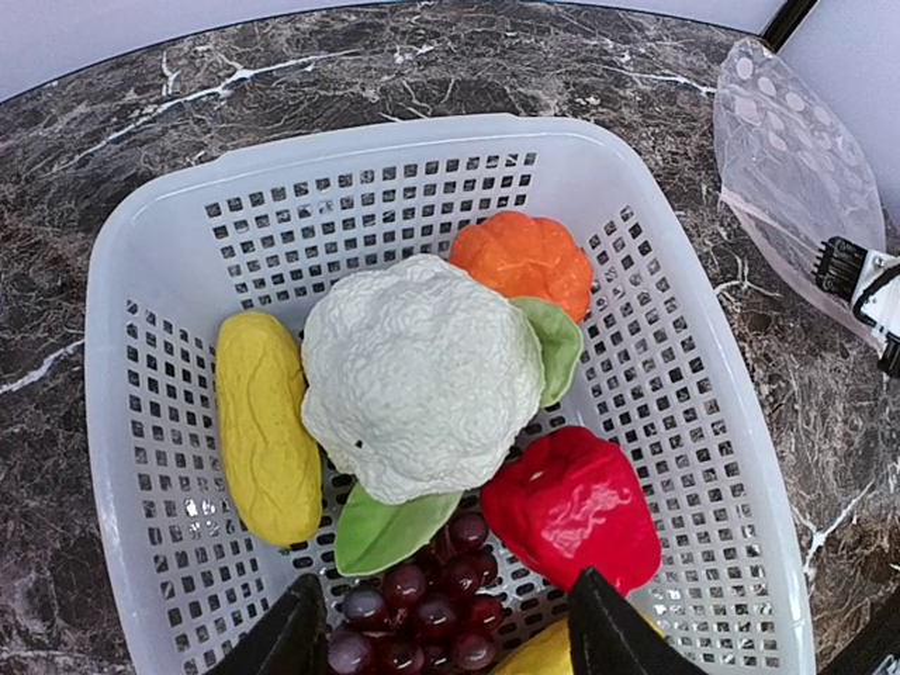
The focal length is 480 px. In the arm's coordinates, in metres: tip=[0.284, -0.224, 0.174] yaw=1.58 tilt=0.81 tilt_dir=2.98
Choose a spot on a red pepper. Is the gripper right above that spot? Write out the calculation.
Red pepper: at (567, 506)
Going straight down, the gripper lands at: (403, 557)
Gap right in the image ≈ 0.067 m
Gap up in the image ≈ 0.019 m
Image right, in the arm's axes = (cos(yaw), sin(yaw)) = (cos(1.58), sin(1.58)) = (-0.009, 1.000)
Image up, in the arm's axes = (-sin(yaw), cos(yaw)) = (-1.000, -0.009)
Move = gap right · image right + gap up · image up = 0.067 · (-0.009, 1.000) + 0.019 · (-1.000, -0.009) = (-0.020, 0.067) m
Target = tip + move = (0.284, -0.224) + (-0.020, 0.067) = (0.264, -0.157) m
Length of the move = √((-0.020)² + 0.067²) = 0.070 m
Lined up (within 0.02 m)? 0.070 ≥ 0.02, so no
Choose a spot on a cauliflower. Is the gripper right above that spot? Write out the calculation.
Cauliflower: at (423, 366)
Going straight down, the gripper lands at: (403, 557)
Gap right in the image ≈ 0.003 m
Gap up in the image ≈ 0.071 m
Image right, in the arm's axes = (cos(yaw), sin(yaw)) = (cos(1.58), sin(1.58)) = (-0.009, 1.000)
Image up, in the arm's axes = (-sin(yaw), cos(yaw)) = (-1.000, -0.009)
Move = gap right · image right + gap up · image up = 0.003 · (-0.009, 1.000) + 0.071 · (-1.000, -0.009) = (-0.071, 0.002) m
Target = tip + move = (0.284, -0.224) + (-0.071, 0.002) = (0.213, -0.222) m
Length of the move = √((-0.071)² + 0.002²) = 0.071 m
Lined up (within 0.02 m)? 0.071 ≥ 0.02, so no
